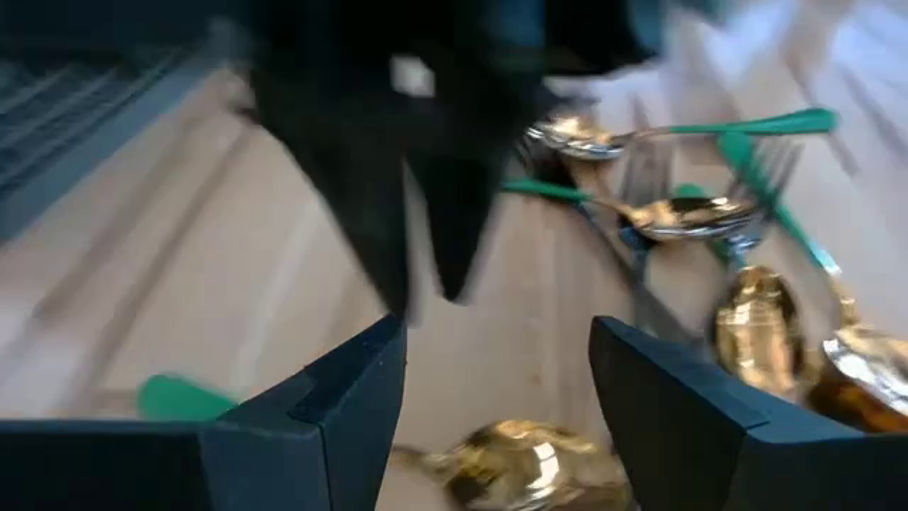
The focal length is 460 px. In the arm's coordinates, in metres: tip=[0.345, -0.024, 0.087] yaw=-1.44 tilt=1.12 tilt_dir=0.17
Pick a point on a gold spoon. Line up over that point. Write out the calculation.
Gold spoon: pixel (532, 462)
Going straight down, the gripper lands at: (505, 447)
Error right in the image: about 0.008 m
Error up in the image: about -0.005 m
Image right, in the arm's axes = (cos(yaw), sin(yaw)) = (cos(-1.44), sin(-1.44)) = (0.130, -0.991)
Image up, in the arm's axes = (-sin(yaw), cos(yaw)) = (0.991, 0.130)
Move = error right * image right + error up * image up = 0.008 * (0.130, -0.991) + (-0.005) * (0.991, 0.130) = (-0.004, -0.009) m
Target = tip + move = (0.345, -0.024) + (-0.004, -0.009) = (0.341, -0.033) m
Distance to move = sqrt((-0.004)^2 + (-0.009)^2) = 0.010 m
Lined up before the move (within 0.02 m)? 0.010 < 0.02, so yes
